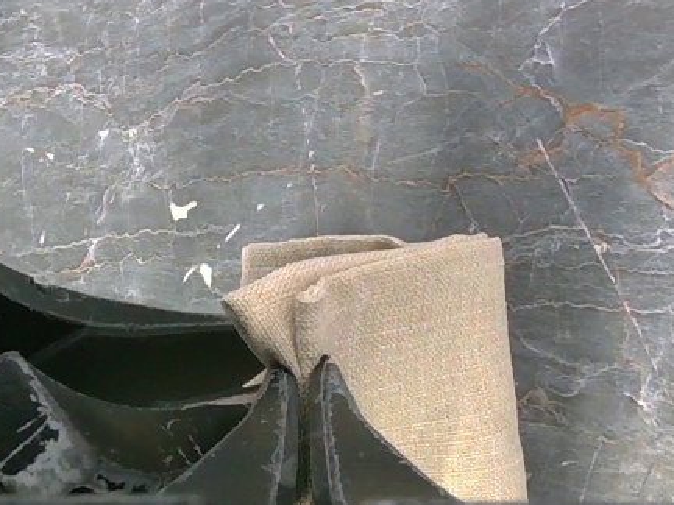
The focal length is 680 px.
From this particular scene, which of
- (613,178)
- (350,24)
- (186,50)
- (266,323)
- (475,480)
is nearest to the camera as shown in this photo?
(266,323)

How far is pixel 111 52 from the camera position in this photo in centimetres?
25.7

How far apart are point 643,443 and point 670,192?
69 mm

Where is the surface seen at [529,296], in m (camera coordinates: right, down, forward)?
(0.056, 0.013, 0.198)

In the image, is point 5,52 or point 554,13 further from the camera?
point 5,52

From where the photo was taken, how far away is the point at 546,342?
195mm

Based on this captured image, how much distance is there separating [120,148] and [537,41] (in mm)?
149

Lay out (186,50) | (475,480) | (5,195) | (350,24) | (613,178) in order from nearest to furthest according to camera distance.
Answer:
(475,480) < (613,178) < (350,24) < (186,50) < (5,195)

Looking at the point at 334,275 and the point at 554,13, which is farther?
the point at 554,13

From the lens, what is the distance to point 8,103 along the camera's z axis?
0.893 feet

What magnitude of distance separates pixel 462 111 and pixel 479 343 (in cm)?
7.9

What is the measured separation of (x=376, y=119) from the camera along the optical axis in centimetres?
21.9

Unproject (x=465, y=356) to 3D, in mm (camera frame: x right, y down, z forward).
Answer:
(31, 25, 163)

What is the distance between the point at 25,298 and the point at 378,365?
0.254 ft

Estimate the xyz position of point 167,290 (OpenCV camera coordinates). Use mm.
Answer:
(-61, 14, 239)

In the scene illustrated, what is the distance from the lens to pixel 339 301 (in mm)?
151

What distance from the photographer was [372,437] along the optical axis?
99 mm

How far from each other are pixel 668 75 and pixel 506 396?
100 mm

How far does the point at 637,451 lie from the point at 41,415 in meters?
0.16

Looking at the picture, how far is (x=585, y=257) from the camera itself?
194 mm

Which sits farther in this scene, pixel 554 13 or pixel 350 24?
pixel 350 24

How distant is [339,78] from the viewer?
0.23 metres

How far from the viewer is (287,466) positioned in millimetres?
88
